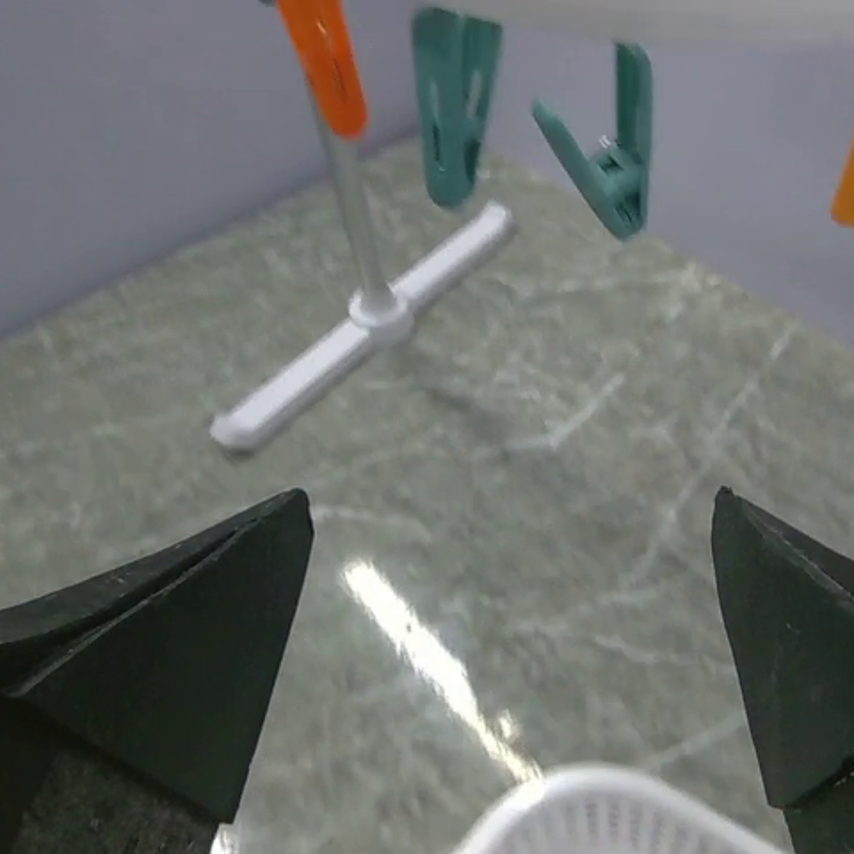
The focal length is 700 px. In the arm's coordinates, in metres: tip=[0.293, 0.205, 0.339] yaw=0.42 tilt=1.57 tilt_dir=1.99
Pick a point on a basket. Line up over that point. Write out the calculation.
Basket: at (582, 808)
Where the gripper would land: (545, 782)
Gap right in the picture ≈ 0.017 m
Gap up in the picture ≈ -0.009 m
Picture right, in the arm's axes = (cos(yaw), sin(yaw)) = (cos(0.42), sin(0.42)) = (0.913, 0.408)
Picture up, in the arm's axes = (-sin(yaw), cos(yaw)) = (-0.408, 0.913)
Move = gap right · picture right + gap up · picture up = 0.017 · (0.913, 0.408) + (-0.009) · (-0.408, 0.913) = (0.019, -0.001) m
Target = tip + move = (0.293, 0.205) + (0.019, -0.001) = (0.312, 0.204) m
Distance to move = √(0.019² + (-0.001)²) = 0.019 m
Lined up to begin with (within 0.02 m)? 0.019 < 0.02, so yes
